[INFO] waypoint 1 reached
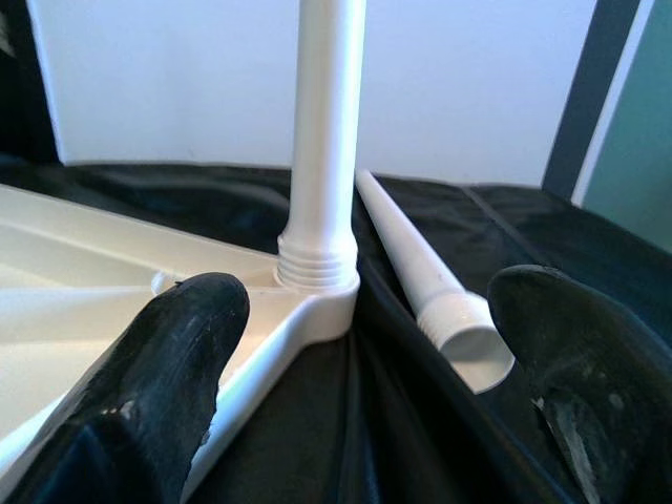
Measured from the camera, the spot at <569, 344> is 3 in away.
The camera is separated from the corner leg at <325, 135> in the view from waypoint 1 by 8 in.
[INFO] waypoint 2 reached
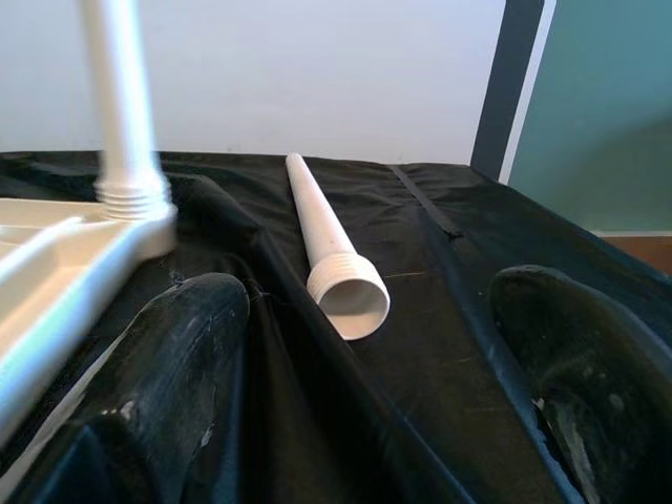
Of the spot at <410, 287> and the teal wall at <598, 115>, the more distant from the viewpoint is the teal wall at <598, 115>.
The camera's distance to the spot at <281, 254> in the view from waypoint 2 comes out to 12 in.
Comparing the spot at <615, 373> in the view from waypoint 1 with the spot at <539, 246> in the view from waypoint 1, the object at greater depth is the spot at <539, 246> in the view from waypoint 1.
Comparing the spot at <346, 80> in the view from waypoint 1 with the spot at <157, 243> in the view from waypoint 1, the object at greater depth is the spot at <157, 243> in the view from waypoint 1.
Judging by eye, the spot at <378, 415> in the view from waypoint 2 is 7 in from the camera.
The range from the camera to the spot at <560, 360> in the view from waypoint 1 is 3 in.
